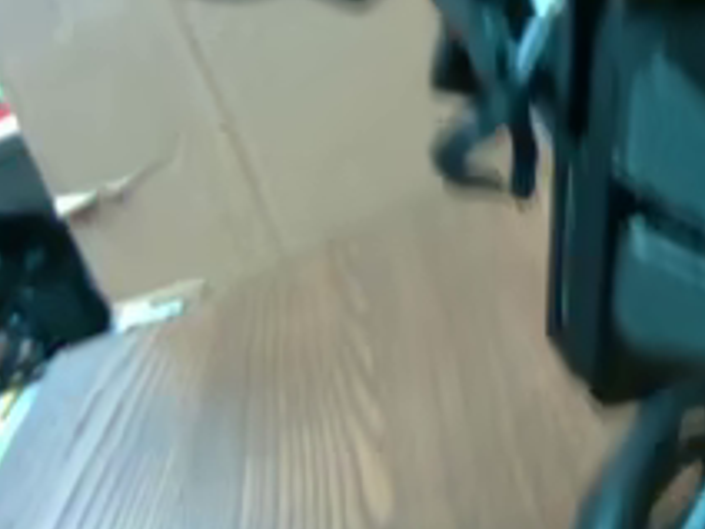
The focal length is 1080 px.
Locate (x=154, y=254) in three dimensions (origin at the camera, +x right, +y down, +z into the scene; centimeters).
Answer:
(-15.4, -0.7, 94.0)

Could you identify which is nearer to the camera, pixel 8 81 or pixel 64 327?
pixel 8 81

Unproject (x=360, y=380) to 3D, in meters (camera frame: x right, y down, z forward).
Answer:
(0.008, 0.071, 0.672)

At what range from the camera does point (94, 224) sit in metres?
0.929

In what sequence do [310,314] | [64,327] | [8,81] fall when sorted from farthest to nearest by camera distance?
[64,327] > [8,81] > [310,314]

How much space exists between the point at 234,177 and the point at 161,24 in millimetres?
130

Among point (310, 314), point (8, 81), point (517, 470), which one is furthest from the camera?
point (8, 81)

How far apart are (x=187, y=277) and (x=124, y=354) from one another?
9.1 centimetres

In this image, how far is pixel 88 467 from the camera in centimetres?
71.9

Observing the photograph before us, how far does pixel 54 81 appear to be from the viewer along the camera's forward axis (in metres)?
0.893

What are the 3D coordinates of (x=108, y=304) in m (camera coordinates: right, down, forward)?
(-0.193, 0.034, 0.952)

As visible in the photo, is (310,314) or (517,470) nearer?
(517,470)

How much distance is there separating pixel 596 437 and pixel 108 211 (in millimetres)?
533

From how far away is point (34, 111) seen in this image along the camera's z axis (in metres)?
0.899

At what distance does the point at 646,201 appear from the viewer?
0.528 ft

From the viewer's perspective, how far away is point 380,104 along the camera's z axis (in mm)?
913

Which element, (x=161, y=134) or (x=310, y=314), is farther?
(x=161, y=134)

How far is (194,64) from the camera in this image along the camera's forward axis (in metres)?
0.894

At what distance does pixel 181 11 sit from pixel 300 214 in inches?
7.24

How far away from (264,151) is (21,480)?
1.054ft

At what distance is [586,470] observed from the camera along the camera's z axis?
48.4 centimetres

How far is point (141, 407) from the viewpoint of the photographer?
2.535 feet

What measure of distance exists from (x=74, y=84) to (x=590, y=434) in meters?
0.544
